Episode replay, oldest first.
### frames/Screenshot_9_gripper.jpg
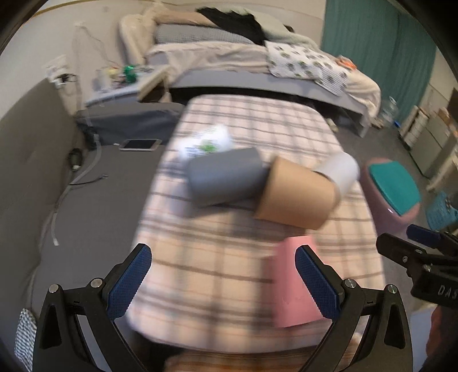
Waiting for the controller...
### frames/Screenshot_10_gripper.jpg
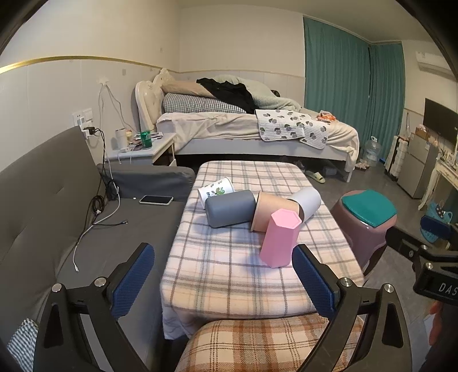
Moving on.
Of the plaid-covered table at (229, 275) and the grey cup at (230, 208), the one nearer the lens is the plaid-covered table.
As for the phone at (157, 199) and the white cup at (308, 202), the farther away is the phone.
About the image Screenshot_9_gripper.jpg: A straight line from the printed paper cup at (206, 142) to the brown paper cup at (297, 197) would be 151 mm long.
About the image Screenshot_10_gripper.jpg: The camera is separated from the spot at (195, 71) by 2304 mm.
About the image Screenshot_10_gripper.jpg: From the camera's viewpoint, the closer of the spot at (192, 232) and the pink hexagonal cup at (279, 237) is the pink hexagonal cup at (279, 237).
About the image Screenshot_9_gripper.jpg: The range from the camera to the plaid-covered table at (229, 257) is 212 mm.
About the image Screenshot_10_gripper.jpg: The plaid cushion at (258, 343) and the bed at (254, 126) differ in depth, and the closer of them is the plaid cushion.
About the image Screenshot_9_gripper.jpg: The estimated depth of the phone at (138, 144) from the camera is 631 mm.
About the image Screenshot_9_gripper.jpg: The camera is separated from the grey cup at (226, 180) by 209 mm.
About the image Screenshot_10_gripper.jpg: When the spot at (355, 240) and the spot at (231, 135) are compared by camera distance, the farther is the spot at (231, 135).
